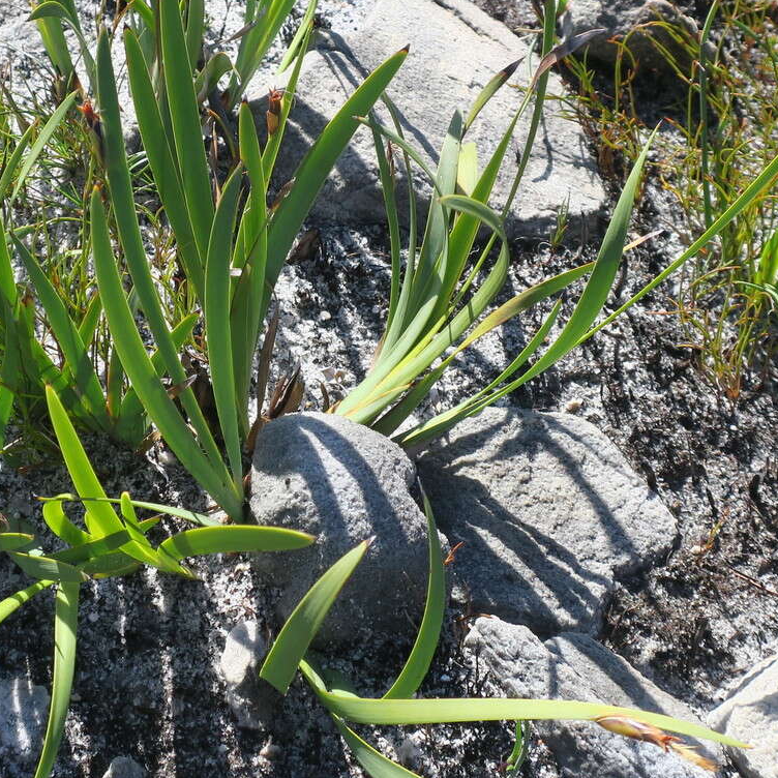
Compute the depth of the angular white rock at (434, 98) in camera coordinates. 790 mm
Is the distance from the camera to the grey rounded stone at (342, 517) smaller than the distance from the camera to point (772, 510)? yes
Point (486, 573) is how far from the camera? 630 mm
